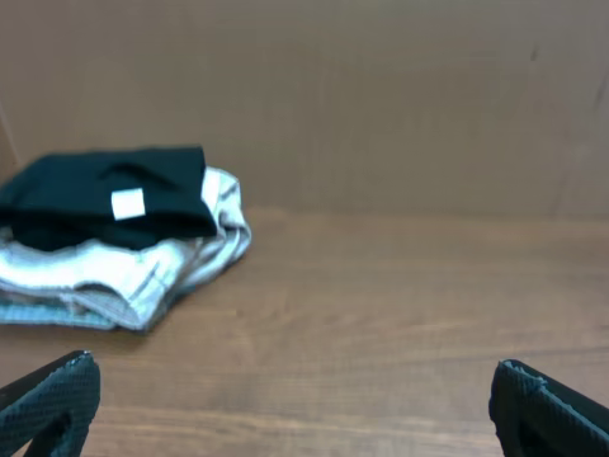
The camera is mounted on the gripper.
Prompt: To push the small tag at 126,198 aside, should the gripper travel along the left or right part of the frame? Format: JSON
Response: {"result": "left"}

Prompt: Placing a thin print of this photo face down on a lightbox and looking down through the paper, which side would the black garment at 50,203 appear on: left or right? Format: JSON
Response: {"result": "right"}

